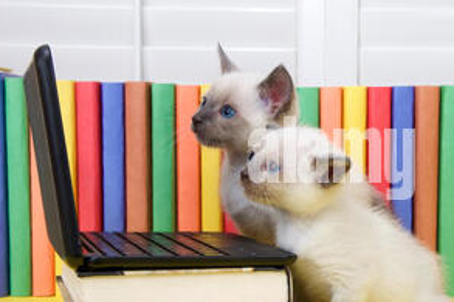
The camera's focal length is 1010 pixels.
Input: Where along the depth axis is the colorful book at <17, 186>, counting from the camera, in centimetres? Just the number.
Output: 91.7
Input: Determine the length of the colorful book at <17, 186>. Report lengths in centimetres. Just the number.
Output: 19.8
